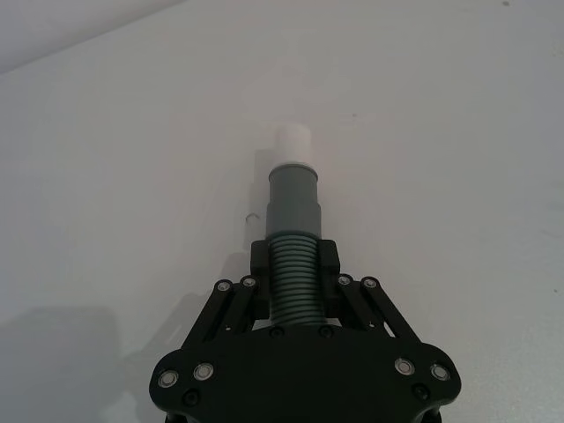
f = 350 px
Q: How far from the camera would you say the spot at pixel <146, 248> is? Give it in inches.
A: The camera is 8.3 inches from the spot at pixel <146, 248>.
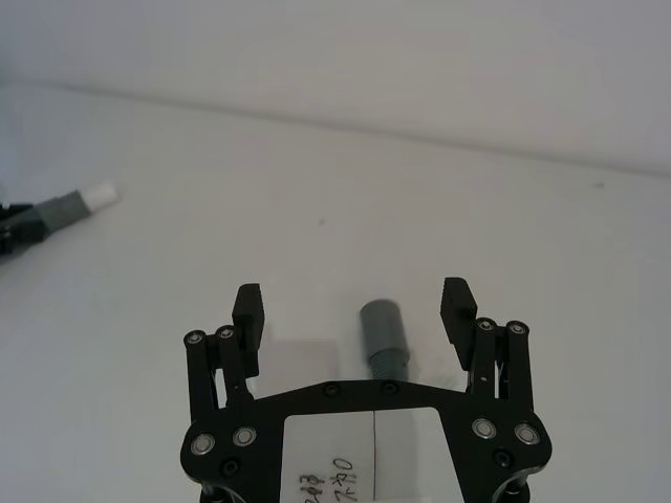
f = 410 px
Q: How far from the camera would you say the spot at pixel <386, 243> is? Give it in inches.
A: The camera is 14.7 inches from the spot at pixel <386, 243>.
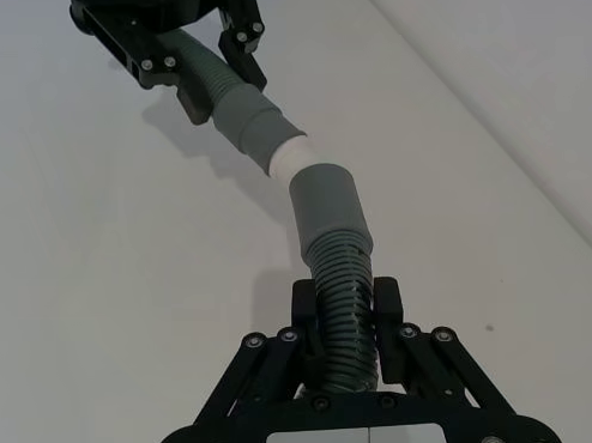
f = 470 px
Q: How far from the camera would you say the spot at pixel <428, 127> is? Give it in inches.
A: The camera is 16.4 inches from the spot at pixel <428, 127>.
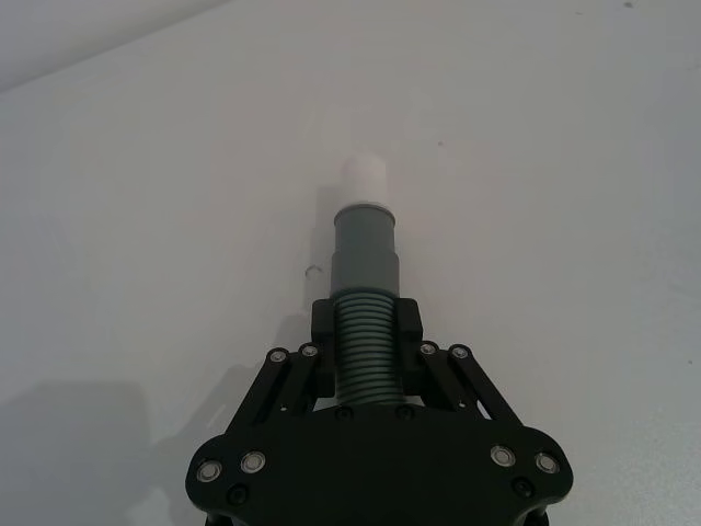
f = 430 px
Q: How far from the camera would you say the spot at pixel <485, 511> is? Give it in inches.
A: The camera is 3.7 inches from the spot at pixel <485, 511>.
